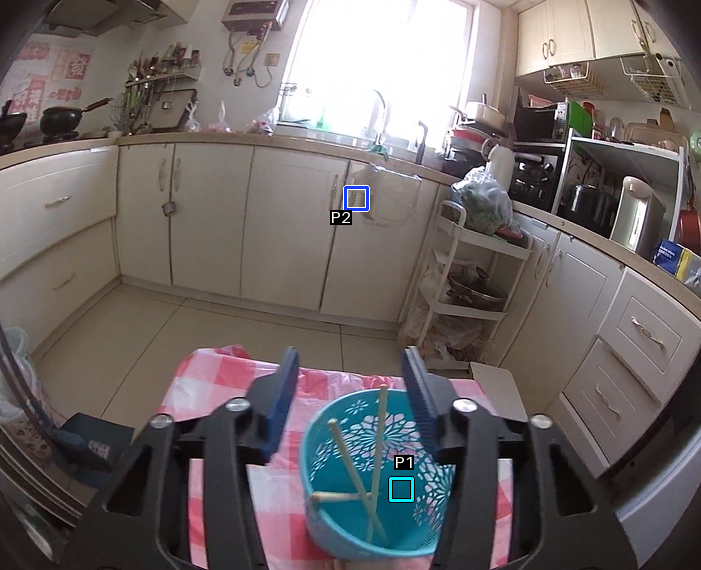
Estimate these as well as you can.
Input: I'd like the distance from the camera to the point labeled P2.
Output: 99.3 cm
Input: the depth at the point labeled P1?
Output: 20.5 cm
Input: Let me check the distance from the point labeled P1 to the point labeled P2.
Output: 95.0 cm
